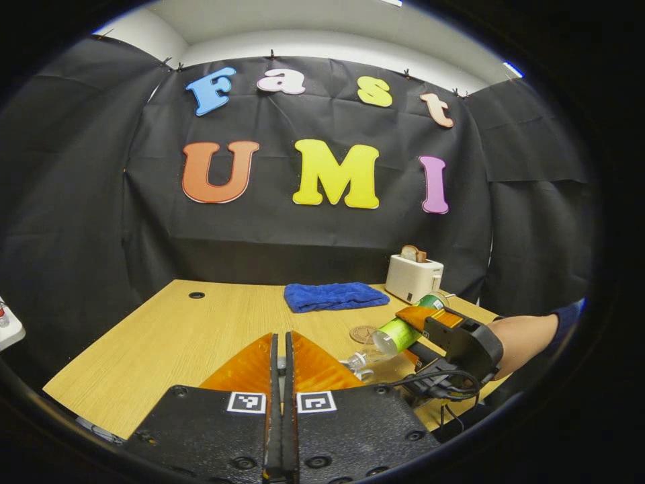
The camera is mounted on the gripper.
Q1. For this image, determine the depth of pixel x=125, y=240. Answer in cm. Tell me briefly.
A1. The depth of pixel x=125, y=240 is 56.4 centimetres.

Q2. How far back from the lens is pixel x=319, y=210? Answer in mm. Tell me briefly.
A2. The estimated depth of pixel x=319, y=210 from the camera is 774 millimetres.

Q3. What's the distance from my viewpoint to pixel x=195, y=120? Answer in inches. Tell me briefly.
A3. From the lens, pixel x=195, y=120 is about 25.8 inches away.

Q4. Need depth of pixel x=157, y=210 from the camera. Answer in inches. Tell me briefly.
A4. The depth of pixel x=157, y=210 is 24.2 inches.

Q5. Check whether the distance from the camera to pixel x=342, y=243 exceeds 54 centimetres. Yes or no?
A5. yes

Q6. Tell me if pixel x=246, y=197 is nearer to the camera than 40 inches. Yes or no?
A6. yes

